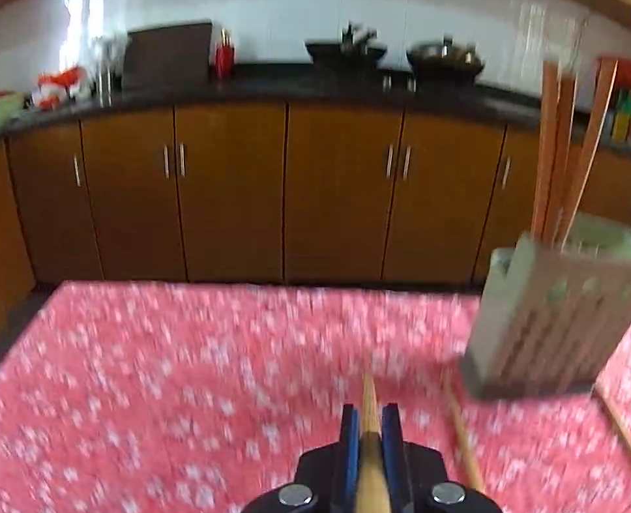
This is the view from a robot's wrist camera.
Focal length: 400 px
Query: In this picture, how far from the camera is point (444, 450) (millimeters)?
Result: 241 millimeters.
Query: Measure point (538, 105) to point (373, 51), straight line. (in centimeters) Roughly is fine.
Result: 99 centimeters.
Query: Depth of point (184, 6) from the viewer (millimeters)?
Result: 1525 millimeters.
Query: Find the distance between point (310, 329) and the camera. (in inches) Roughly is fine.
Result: 14 inches.
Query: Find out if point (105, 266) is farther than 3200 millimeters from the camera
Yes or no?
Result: No.
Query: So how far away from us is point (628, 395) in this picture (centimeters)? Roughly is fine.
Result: 28 centimeters.
